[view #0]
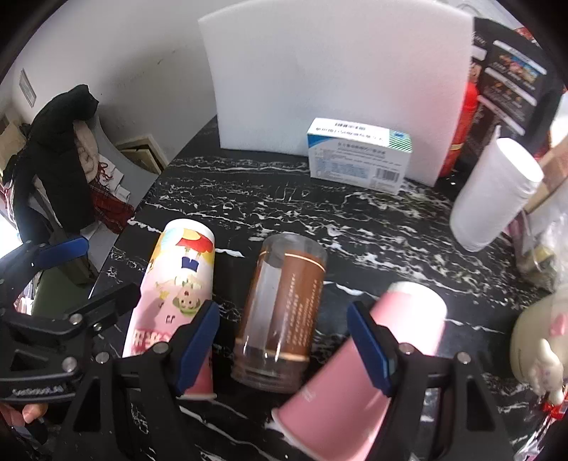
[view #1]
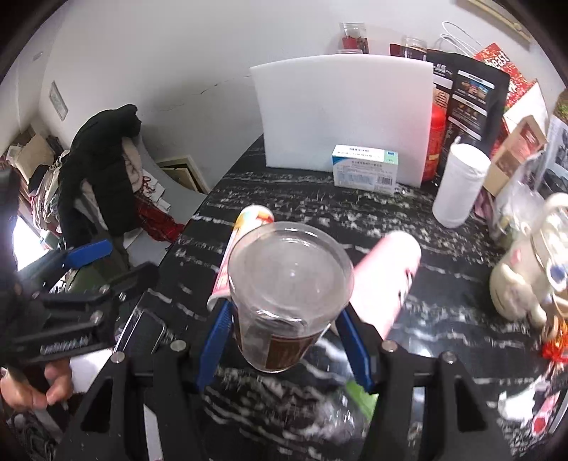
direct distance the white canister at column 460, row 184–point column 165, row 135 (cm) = 111.0
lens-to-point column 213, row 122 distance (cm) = 70.6
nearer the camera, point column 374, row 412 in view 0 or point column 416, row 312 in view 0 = point column 374, row 412 in view 0
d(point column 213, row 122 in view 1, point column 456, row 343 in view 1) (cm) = 92.6
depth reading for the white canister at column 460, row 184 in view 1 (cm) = 23.7
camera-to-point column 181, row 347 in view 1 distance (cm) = 7.5
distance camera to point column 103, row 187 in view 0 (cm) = 60.6
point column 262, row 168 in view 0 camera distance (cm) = 31.2
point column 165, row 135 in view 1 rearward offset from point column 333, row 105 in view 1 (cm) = 51.2
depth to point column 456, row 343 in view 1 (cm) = 19.7
